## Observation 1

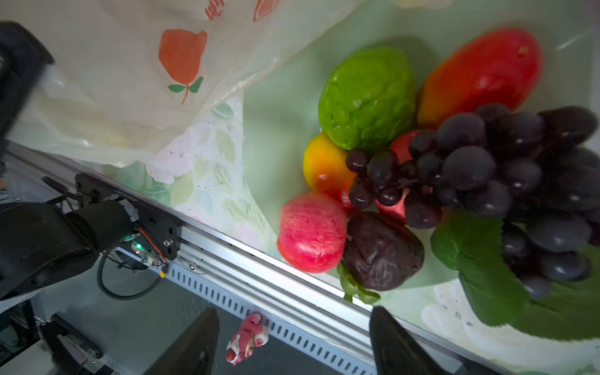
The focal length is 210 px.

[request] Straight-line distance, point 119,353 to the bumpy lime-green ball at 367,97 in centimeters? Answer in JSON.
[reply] {"value_cm": 70.3}
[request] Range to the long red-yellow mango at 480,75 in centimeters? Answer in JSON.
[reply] {"value_cm": 11.5}
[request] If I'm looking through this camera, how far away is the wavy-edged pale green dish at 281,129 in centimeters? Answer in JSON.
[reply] {"value_cm": 18.9}
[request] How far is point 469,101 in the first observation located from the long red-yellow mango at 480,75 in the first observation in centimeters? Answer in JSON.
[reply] {"value_cm": 1.2}
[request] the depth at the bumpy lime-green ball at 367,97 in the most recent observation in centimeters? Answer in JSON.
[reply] {"value_cm": 13.7}
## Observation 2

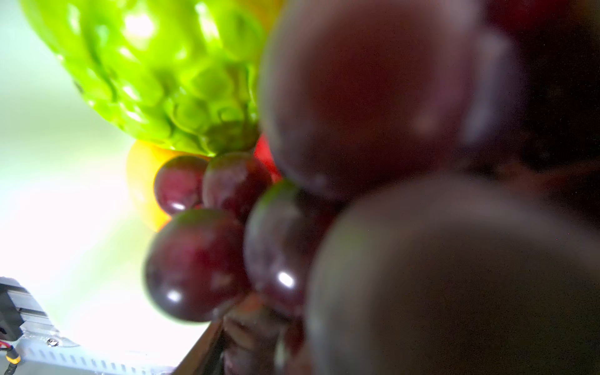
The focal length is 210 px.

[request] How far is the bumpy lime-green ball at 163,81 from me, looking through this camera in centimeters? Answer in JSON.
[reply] {"value_cm": 5.0}
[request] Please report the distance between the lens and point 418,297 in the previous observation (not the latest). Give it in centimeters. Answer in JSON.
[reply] {"value_cm": 24.4}
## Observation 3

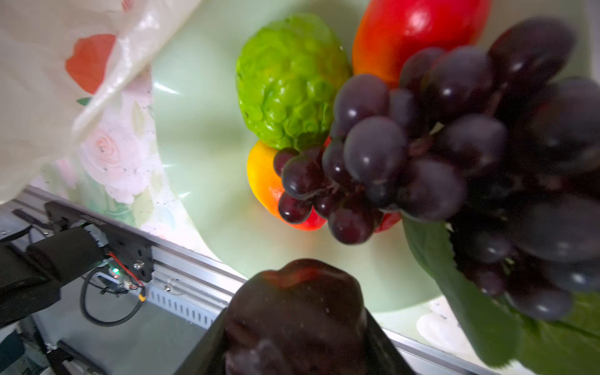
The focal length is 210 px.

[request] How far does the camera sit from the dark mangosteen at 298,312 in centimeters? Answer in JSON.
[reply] {"value_cm": 6.9}
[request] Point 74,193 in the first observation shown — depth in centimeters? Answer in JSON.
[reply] {"value_cm": 35.9}
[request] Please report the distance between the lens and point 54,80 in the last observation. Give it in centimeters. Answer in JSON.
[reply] {"value_cm": 16.9}
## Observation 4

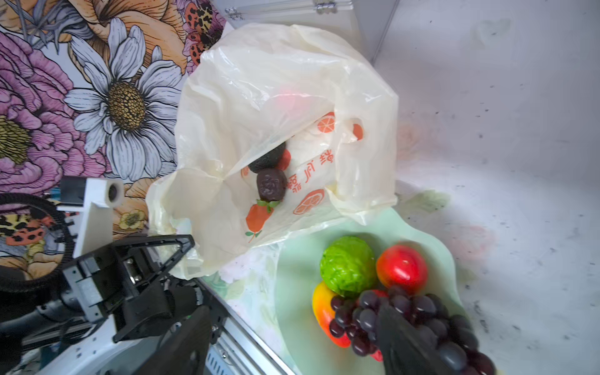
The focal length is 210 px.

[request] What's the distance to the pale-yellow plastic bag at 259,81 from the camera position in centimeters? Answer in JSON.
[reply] {"value_cm": 31.0}
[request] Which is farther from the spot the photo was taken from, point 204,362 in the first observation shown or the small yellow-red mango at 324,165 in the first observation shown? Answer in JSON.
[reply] {"value": "small yellow-red mango at 324,165 in the first observation shown"}
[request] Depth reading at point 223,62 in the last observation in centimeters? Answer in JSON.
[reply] {"value_cm": 32.1}
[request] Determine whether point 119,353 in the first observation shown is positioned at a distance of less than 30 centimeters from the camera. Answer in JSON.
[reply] {"value": false}
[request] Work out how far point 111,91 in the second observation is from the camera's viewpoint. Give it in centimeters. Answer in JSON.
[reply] {"value_cm": 5.4}
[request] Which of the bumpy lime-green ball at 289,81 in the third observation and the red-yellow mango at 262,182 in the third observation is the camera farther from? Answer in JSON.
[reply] {"value": "red-yellow mango"}
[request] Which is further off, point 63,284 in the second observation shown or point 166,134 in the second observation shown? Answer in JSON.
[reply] {"value": "point 63,284 in the second observation shown"}
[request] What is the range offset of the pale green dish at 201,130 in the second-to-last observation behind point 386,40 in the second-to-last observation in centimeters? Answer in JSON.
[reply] {"value_cm": 6.7}
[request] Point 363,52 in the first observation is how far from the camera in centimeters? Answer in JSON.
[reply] {"value_cm": 13.9}
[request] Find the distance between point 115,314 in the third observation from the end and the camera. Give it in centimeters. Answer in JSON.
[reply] {"value_cm": 9.8}
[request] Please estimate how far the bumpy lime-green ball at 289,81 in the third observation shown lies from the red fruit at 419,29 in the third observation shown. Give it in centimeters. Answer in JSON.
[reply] {"value_cm": 5.5}
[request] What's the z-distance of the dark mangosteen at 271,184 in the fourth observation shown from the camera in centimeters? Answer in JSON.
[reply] {"value_cm": 35.4}
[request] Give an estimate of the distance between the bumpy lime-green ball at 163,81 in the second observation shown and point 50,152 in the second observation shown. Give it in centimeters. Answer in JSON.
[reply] {"value_cm": 7.5}
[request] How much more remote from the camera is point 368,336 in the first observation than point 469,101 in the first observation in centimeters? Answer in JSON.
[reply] {"value_cm": 16.1}
